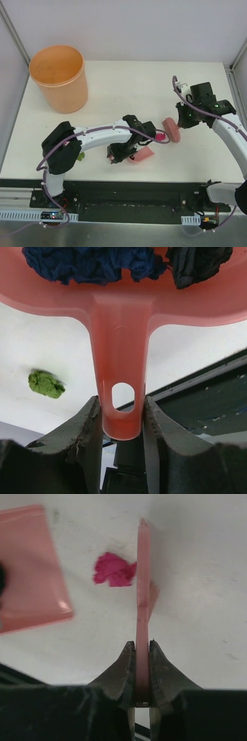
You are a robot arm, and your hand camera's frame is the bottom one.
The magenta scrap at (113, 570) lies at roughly 267 mm from the camera.
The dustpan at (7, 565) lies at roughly 305 mm from the camera.
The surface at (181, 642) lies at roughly 297 mm from the camera.
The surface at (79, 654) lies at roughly 326 mm from the camera.
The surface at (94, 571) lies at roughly 288 mm from the camera.
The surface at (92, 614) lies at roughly 305 mm from the camera.
